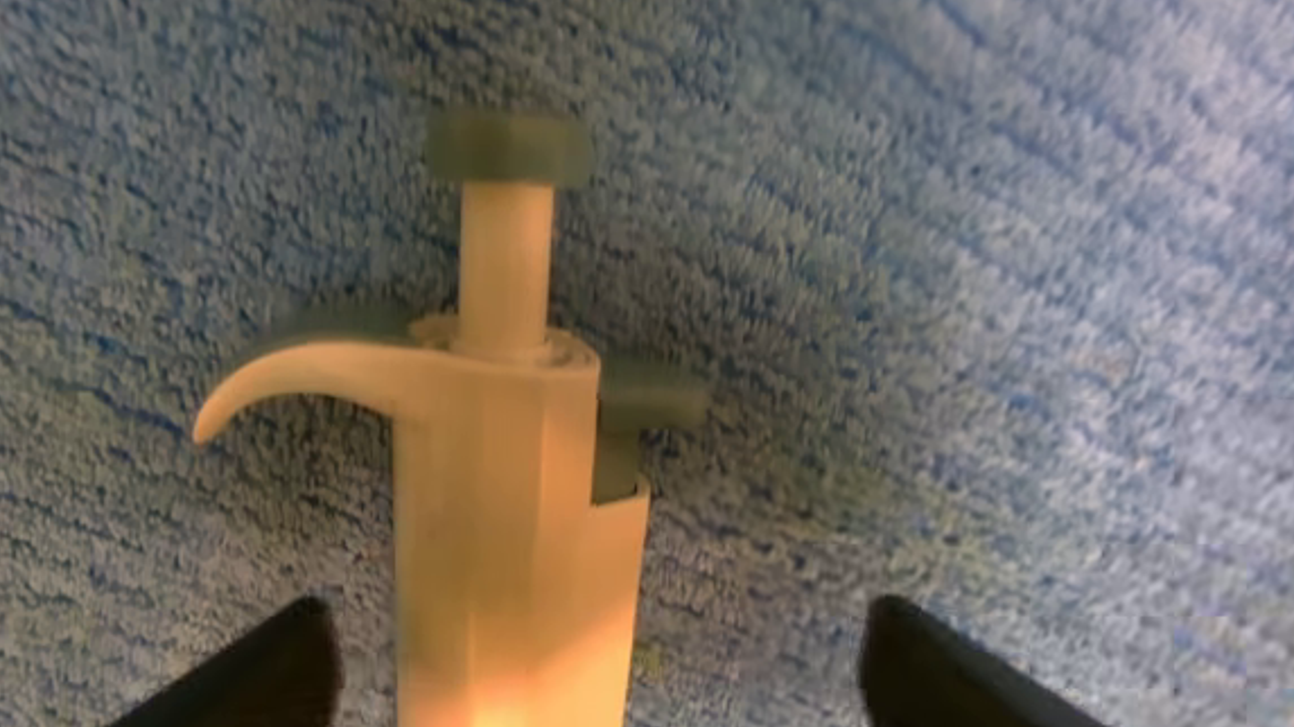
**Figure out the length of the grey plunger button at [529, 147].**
approx. 0.021m

